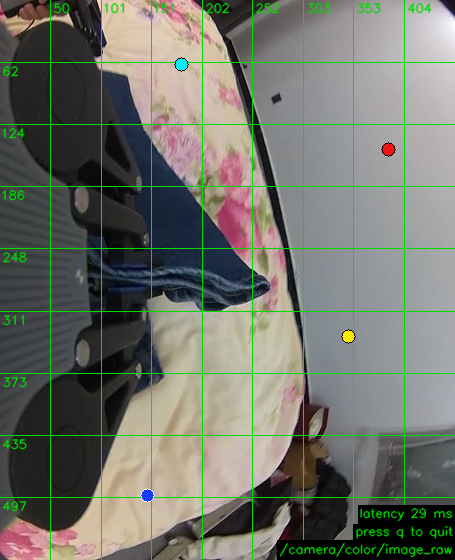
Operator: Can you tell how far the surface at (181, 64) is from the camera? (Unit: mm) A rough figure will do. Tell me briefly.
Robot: Maybe 556 millimetres.
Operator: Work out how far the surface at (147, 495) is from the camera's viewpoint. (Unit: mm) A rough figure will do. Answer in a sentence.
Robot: The camera is 280 millimetres from the surface at (147, 495).
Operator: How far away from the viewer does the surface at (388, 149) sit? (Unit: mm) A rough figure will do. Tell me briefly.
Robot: Maybe 1281 millimetres.
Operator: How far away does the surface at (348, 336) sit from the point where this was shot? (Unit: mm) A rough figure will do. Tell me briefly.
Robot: Maybe 1522 millimetres.
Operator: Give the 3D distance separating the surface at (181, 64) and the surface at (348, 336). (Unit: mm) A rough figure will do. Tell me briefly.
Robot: About 1669 millimetres apart.
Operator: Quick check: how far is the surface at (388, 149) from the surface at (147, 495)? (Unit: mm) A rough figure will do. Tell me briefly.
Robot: Straight line: 1945 millimetres.
